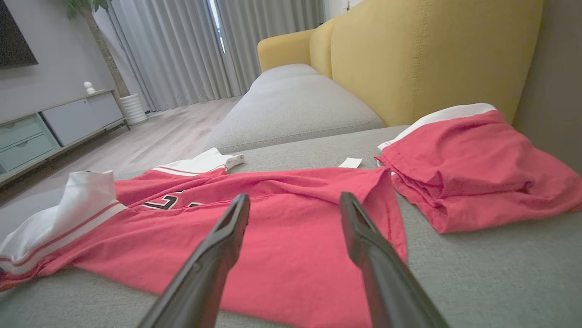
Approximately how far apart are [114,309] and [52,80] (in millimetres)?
3220

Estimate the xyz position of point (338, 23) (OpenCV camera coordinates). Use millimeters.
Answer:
(265, -893, 1239)

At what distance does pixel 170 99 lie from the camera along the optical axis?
3580 millimetres

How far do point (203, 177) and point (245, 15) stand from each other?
3.63 m

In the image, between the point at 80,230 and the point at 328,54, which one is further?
the point at 328,54

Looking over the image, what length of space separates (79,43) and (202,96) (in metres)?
1.55

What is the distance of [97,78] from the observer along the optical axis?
271.3 centimetres

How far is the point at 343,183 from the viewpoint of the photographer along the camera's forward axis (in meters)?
0.25

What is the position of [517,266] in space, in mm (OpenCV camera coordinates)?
(179, 67, 169)

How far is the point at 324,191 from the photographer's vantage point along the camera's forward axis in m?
0.24

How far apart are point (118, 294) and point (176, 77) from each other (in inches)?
157.67

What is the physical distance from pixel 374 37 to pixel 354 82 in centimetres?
27.1

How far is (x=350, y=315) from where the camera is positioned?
0.506ft

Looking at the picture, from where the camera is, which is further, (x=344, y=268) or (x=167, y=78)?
(x=167, y=78)

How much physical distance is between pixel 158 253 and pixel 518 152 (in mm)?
377

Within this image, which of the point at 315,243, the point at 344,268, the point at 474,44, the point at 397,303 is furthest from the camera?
the point at 474,44

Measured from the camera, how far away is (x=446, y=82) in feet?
1.69

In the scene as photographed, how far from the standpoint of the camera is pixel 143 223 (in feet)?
0.81

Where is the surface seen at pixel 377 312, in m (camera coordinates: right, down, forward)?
(0.025, 0.038, 0.065)

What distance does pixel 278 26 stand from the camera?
3139 mm

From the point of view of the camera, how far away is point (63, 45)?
230.6 cm

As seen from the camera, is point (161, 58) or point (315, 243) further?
point (161, 58)

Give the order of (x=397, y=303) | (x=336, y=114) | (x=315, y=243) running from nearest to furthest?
(x=397, y=303), (x=315, y=243), (x=336, y=114)
